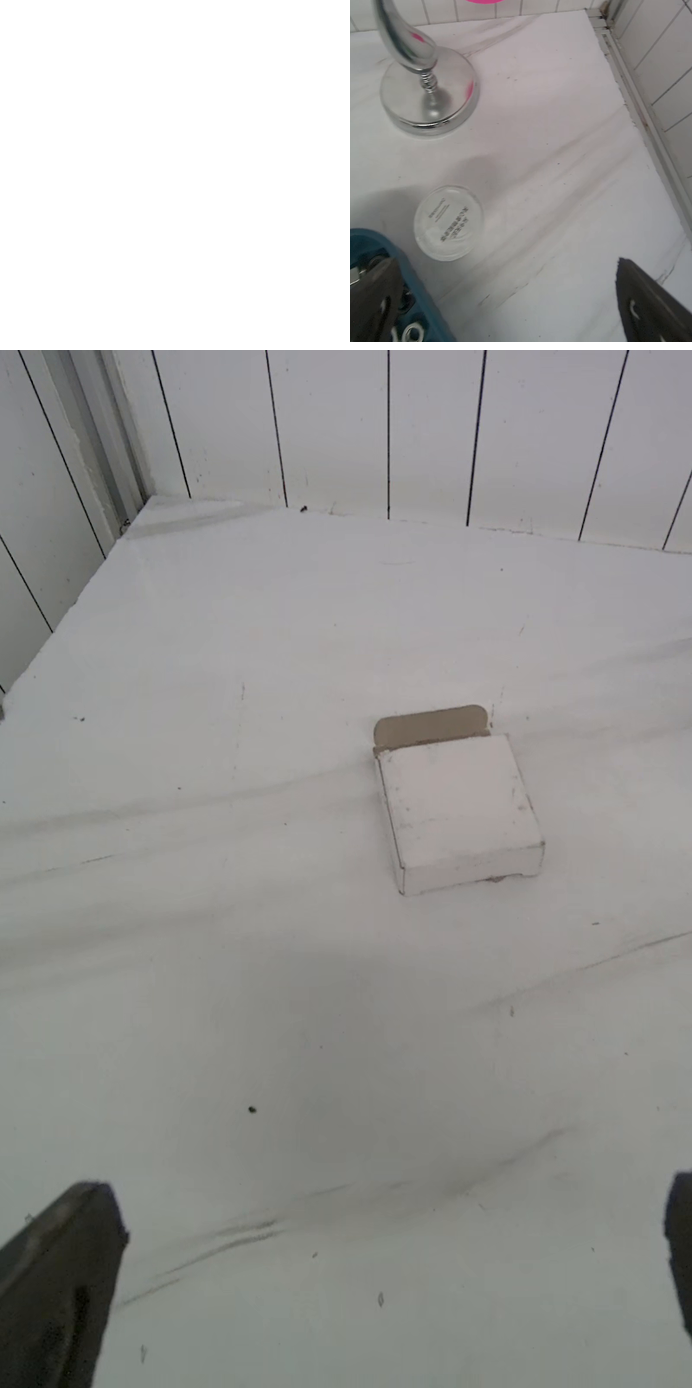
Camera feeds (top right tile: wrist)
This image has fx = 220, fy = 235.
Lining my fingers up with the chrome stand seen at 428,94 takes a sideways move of 12.4cm left.
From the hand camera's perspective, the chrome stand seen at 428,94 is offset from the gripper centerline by 0.4cm up.
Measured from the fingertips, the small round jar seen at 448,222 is 14.8cm away.
